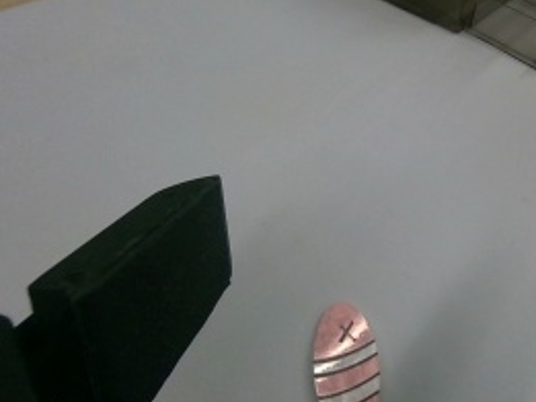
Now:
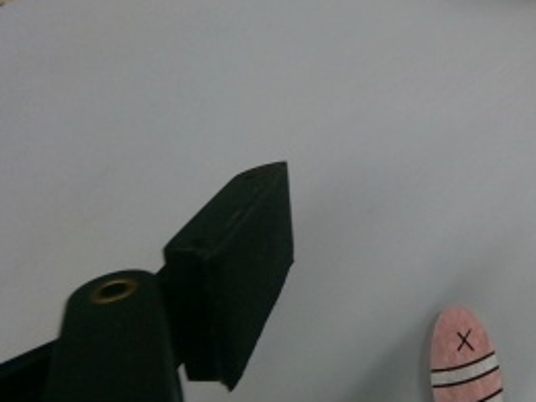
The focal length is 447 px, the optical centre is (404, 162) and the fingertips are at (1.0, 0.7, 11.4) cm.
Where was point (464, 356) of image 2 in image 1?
[345, 346]
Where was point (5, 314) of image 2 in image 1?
out of view
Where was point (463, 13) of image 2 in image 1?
[363, 41]
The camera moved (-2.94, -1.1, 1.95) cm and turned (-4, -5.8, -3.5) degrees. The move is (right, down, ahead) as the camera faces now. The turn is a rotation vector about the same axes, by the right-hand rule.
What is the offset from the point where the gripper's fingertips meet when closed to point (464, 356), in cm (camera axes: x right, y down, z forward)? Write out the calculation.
Match in image 1: (345, 346)
Lens distortion: small
With the camera's turn undone = (345, 346) rotated by (4, 5.8, 3.5) degrees = (382, 307)
Shift in x = 382 − 464 = -82 px
Pixels from centre = 382 − 404 = -22 px
Depth = (focal length × move right − pixels from centre × move ahead) ÷ shift = (447 × (-2.94) − (-22) × 1.95) ÷ (-82) = (-1314.18 − (-42.9)) ÷ (-82) = -1271.28 ÷ (-82) = 15.5 cm
Right of the camera = (x − centre x) × depth ÷ focal length = (464 − 404) × 15.5 ÷ 447 = 2.1 cm
Down from the camera = (y − centre y) × depth ÷ focal length = (356 − 162) × 15.5 ÷ 447 = 6.7 cm
From the fingertips = (right, down, depth) − fingertips = (2.1, 6.7, 15.5) − (1.0, 0.7, 11.4) = (1.1, 6.0, 4.1) cm
Is that point where the fingertips would close? no
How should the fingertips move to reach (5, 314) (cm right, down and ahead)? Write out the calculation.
Match in image 1: out of view, so can't triangulate
Estimated depth ≈ 15.5 cm
Right of the camera ≈ -14.0 cm
Down from the camera ≈ 5.3 cm
From the fingertips = (right, down, depth) − fingertips = (-14.0, 5.3, 15.5) − (1.0, 0.7, 11.4) = (-15.0, 4.6, 4.1) cm
Is that point where the fingertips would close? no
